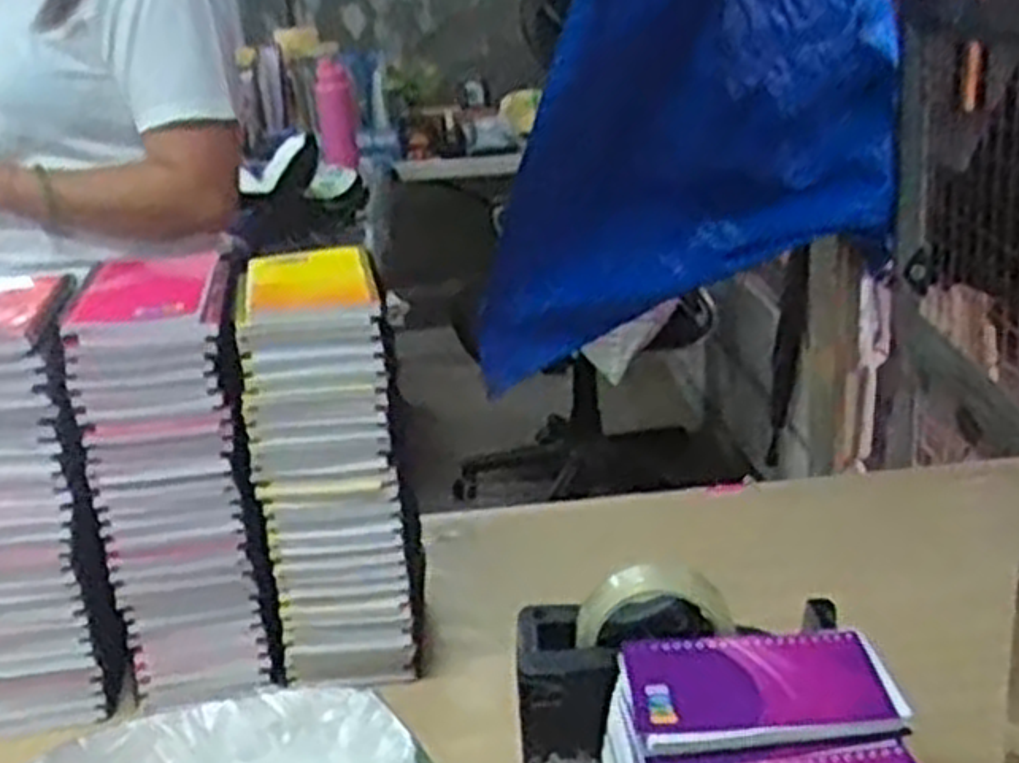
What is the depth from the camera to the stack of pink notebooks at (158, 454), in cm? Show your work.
Opposite edges: (143, 260), (196, 701)
Actual span parallel to the image plane: about 30.8 cm
Span in the image = sqrt((196 - 143)^2 + (701 - 260)^2) = 444 px
Focal length: about 1180 px
Depth = focal length * actual span / span in the image = 1180 * 30.8 / 444 = 81.9 cm
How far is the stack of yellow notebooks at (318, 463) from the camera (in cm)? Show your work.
Opposite edges: (298, 252), (362, 683)
Actual span parallel to the image plane: about 30.9 cm
Span in the image = sqrt((362 - 298)^2 + (683 - 252)^2) = 436 px
Depth = focal length * actual span / span in the image = 1180 * 30.9 / 436 = 83.6 cm
